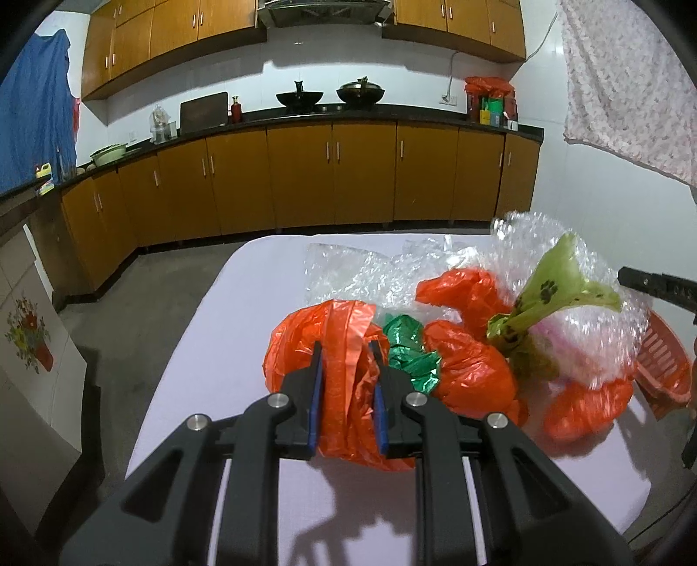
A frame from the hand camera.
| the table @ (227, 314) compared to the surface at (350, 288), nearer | surface at (350, 288) |
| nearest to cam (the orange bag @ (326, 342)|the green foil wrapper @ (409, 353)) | orange bag |
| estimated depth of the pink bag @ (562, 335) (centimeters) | 16 |
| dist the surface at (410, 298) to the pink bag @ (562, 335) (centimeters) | 14 |
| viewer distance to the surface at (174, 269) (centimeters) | 140 |
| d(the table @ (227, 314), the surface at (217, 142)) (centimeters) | 141 |
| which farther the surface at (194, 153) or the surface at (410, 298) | surface at (194, 153) |
